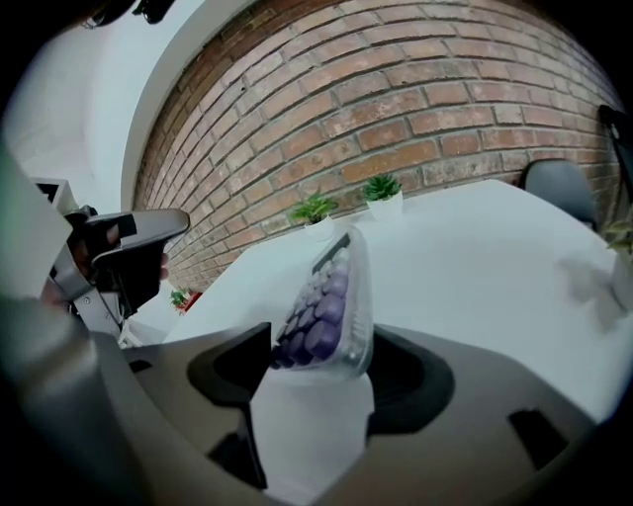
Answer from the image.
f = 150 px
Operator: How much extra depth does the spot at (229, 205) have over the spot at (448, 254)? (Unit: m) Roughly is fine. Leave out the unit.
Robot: 0.32
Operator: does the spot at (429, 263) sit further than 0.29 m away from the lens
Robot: No
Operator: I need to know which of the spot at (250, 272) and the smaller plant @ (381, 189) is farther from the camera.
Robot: spot at (250, 272)
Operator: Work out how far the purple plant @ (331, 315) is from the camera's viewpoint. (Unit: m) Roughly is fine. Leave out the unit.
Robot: Not visible
